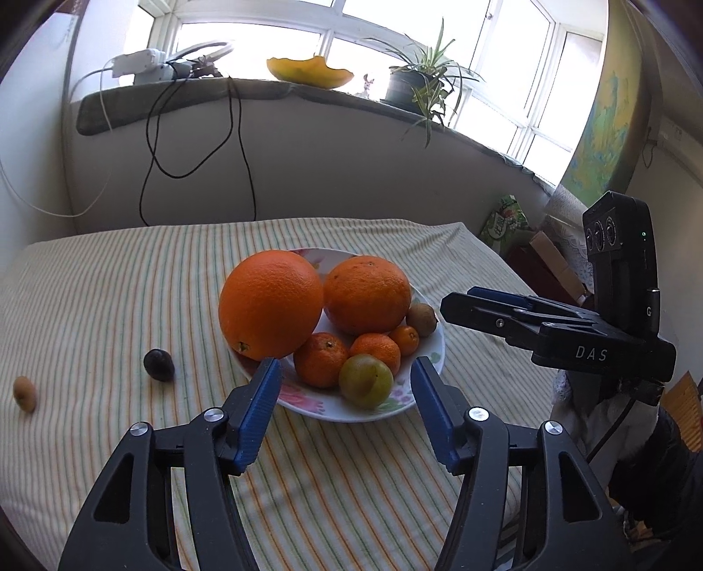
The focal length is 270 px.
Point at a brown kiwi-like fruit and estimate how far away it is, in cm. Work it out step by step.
Pixel: (421, 319)
Edges: (410, 307), (434, 330)
Size in the image = sqrt((434 - 410)^2 + (330 - 307)^2) = 33 px
Physical size ≈ 2.7 cm
Depth = focal length * physical size / size in the image = 270 * 2.7 / 33 = 22.1 cm
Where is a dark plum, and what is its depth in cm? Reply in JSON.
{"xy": [159, 364], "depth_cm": 14.8}
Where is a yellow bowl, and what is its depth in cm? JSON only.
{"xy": [309, 70], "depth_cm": 36.4}
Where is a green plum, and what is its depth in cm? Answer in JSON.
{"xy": [365, 381], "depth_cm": 14.9}
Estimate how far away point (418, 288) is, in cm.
31.6
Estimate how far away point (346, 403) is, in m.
0.160
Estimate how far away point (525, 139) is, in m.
1.463
